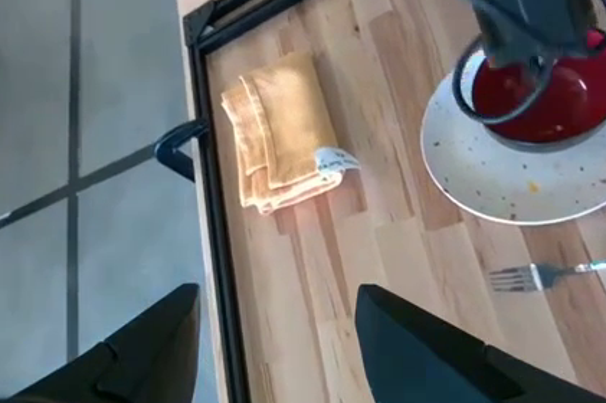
For someone standing in front of the camera and facing it, is the fork at pixel (588, 269) to their left or right?
Left
Would the speckled plate at pixel (588, 180) be on the left or right hand side of a person looking over the camera's shoulder?
Right
Between saying the fork at pixel (588, 269) is on the photo's right and saying it is on the photo's left, which is the mistake, the first or the second?
The second
